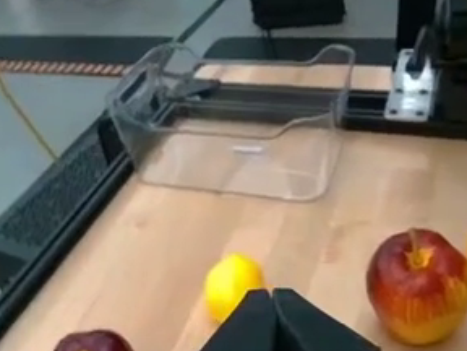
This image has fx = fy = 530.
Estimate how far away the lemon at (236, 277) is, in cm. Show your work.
Physical span ≈ 5.5 cm
Endpoints: (206, 304), (255, 261)
Apparent span = √((255 − 206)² + (304 − 261)²) = 65 px
Depth = focal length × physical span ÷ apparent span = 530 × 5.5 ÷ 65 = 44.8 cm
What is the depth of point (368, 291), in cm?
40.0
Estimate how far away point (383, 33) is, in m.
2.87
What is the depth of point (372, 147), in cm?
62.4
